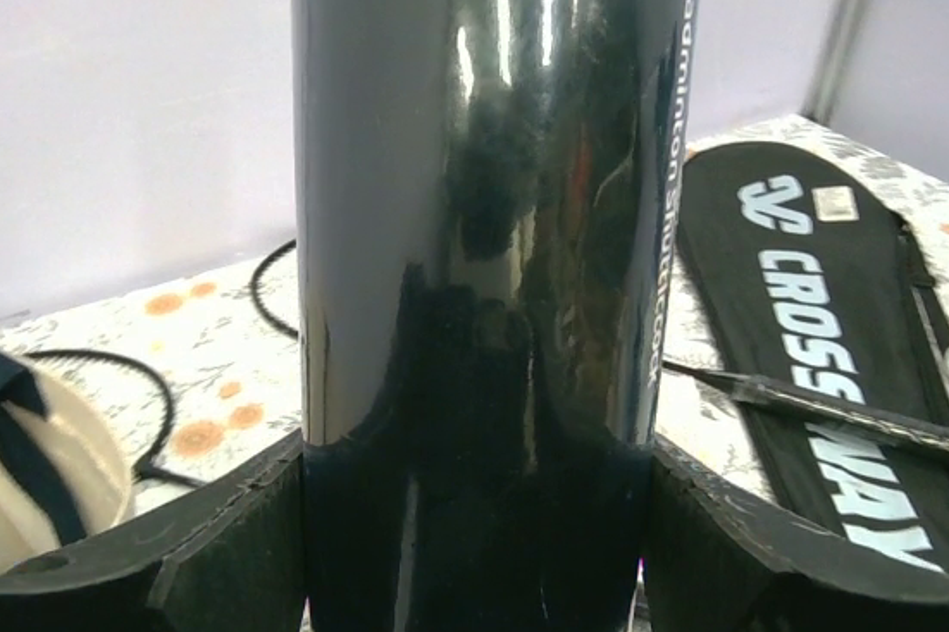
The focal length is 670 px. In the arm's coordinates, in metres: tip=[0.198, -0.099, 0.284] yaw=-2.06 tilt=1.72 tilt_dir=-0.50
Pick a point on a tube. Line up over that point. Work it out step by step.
Tube: pixel (483, 197)
Where the gripper would land: below the picture
Error right in the picture ≈ 0.004 m
Error up in the picture ≈ -0.020 m (measured in the arm's xy plane; from this camera angle, the point appears above the landing spot)
Picture right, in the arm's axes = (cos(yaw), sin(yaw)) = (cos(-2.06), sin(-2.06)) = (-0.470, -0.883)
Picture up, in the arm's axes = (-sin(yaw), cos(yaw)) = (0.883, -0.470)
Move = error right × picture right + error up × picture up = 0.004 × (-0.470, -0.883) + (-0.020) × (0.883, -0.470) = (-0.020, 0.006) m
Goal = tip + move = (0.198, -0.099) + (-0.020, 0.006) = (0.178, -0.093) m
Distance to move = √((-0.020)² + 0.006²) = 0.021 m
Lined up before moving (within 0.02 m)? 0.021 ≥ 0.02, so no
